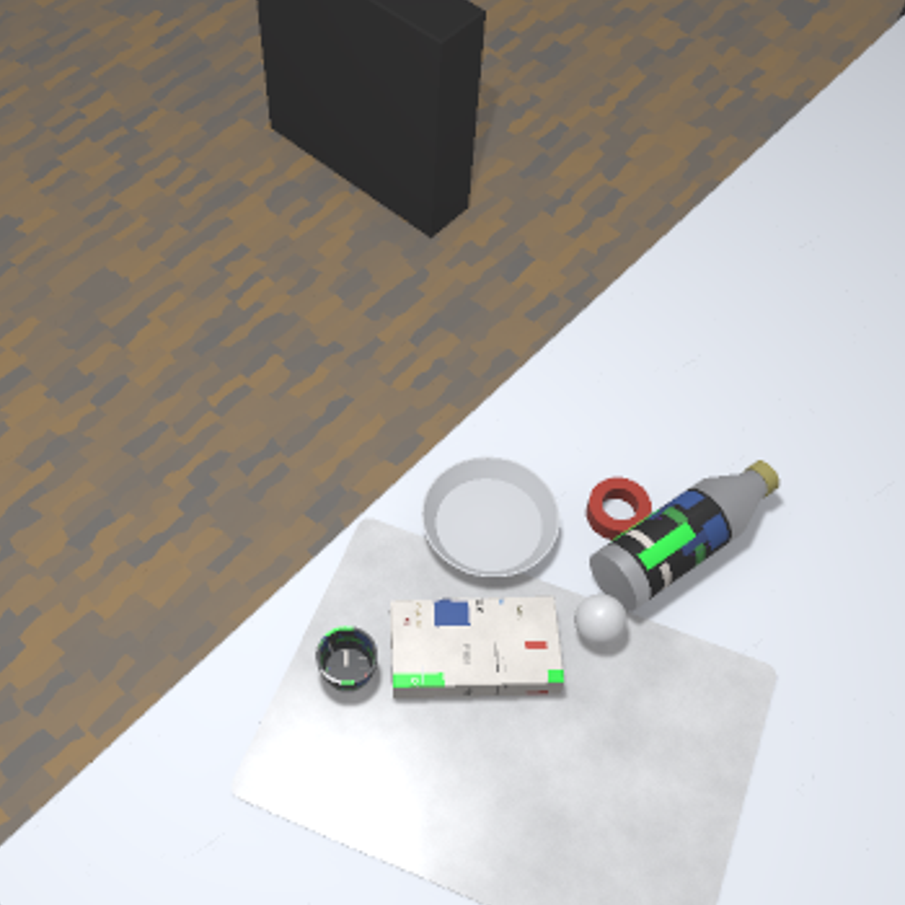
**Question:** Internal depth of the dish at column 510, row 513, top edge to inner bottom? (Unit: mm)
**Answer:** Around 16 millimeters.

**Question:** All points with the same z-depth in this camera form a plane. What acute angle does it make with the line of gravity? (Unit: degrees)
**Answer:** Around 57°.

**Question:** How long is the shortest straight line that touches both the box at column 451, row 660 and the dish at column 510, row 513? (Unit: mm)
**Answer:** Around 21 millimeters.

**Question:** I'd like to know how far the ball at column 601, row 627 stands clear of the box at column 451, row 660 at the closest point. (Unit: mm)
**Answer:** Around 15 millimeters.

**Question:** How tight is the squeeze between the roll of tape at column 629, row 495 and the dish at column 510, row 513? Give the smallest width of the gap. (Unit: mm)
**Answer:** Around 29 millimeters.

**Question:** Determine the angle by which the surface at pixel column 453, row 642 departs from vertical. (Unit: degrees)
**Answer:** Around 90°.

